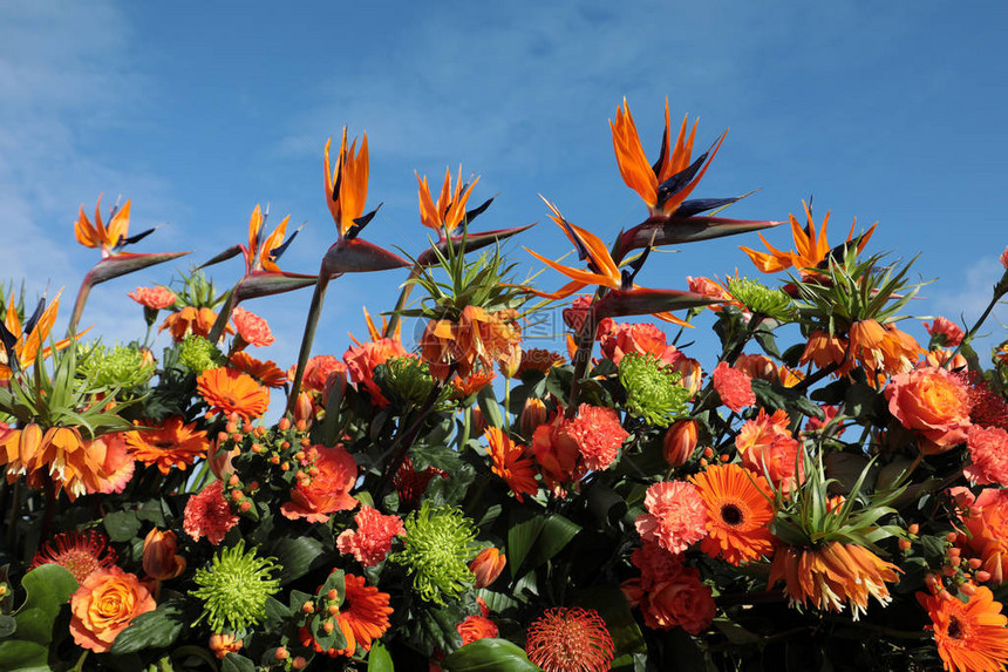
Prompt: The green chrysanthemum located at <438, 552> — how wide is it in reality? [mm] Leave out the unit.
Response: 103

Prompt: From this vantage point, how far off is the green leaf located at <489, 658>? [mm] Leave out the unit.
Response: 1049

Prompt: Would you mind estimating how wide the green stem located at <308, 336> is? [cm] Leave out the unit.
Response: 1.3

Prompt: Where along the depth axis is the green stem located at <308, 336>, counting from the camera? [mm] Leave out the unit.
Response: 1128

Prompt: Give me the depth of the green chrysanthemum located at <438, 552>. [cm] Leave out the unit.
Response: 102.8

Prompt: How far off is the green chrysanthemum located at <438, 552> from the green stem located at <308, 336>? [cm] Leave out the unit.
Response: 29.2

